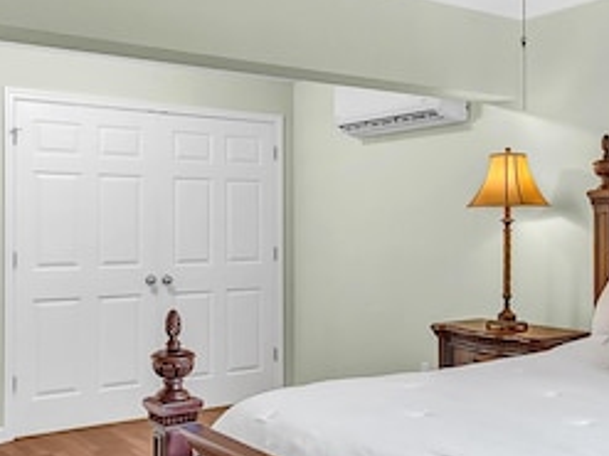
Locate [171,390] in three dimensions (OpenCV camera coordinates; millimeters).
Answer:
(-394, 494, 2447)

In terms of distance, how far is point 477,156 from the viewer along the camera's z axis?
4.49m

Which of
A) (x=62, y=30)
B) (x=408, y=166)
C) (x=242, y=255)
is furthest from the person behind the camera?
(x=242, y=255)

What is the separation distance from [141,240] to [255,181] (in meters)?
0.97

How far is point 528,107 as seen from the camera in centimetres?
420

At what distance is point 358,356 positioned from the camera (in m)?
5.37

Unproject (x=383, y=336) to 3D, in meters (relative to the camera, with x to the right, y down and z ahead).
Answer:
(0.52, 0.71, 5.12)

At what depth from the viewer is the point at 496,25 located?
4.17 m

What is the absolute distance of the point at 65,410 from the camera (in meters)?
5.19

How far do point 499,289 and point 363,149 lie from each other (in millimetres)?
1539

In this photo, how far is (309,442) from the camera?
194 centimetres

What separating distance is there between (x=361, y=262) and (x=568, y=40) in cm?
205

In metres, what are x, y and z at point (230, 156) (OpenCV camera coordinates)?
(-0.51, -0.51, 5.85)

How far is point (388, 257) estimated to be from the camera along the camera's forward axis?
512 centimetres

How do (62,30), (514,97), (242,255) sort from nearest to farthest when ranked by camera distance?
(62,30), (514,97), (242,255)

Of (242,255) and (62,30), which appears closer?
(62,30)

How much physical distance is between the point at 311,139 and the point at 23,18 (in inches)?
126

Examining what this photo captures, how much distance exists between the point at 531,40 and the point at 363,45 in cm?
106

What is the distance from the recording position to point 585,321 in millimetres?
3792

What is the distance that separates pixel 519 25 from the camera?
13.9 feet

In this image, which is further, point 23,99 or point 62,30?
point 23,99

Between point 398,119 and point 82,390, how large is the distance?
2.65 m

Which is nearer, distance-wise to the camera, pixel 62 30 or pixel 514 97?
pixel 62 30
